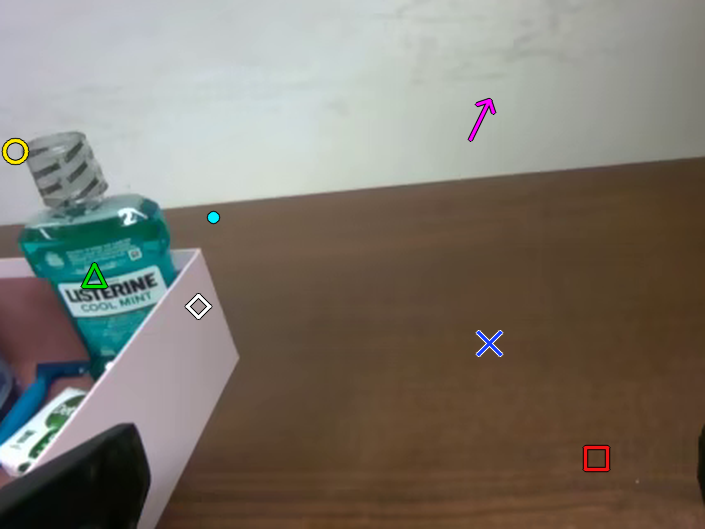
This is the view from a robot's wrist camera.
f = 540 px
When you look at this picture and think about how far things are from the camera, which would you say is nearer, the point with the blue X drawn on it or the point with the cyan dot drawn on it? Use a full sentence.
Looking at the point with the blue X drawn on it and the point with the cyan dot drawn on it, what sits nearer the lens is the point with the blue X drawn on it.
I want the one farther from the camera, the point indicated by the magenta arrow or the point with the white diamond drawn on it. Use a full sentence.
Of the point indicated by the magenta arrow and the point with the white diamond drawn on it, the one sitting further away is the point indicated by the magenta arrow.
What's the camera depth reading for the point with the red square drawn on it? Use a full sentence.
The camera sees the point with the red square drawn on it at a depth of 27.5 centimeters.
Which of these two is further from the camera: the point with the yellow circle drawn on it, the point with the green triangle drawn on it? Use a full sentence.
Ranking the point with the yellow circle drawn on it and the point with the green triangle drawn on it by depth, the farther comes out as the point with the yellow circle drawn on it.
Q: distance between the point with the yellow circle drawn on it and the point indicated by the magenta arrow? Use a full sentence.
The segment joining the point with the yellow circle drawn on it and the point indicated by the magenta arrow has a length of 54.6 centimeters.
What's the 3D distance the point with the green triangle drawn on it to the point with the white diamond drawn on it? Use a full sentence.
Straight-line distance, the point with the green triangle drawn on it to the point with the white diamond drawn on it: 6.1 centimeters.
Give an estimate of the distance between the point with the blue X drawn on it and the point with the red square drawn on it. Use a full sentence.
In the real scene, the point with the blue X drawn on it and the point with the red square drawn on it are separated by 10.9 centimeters, point to point.
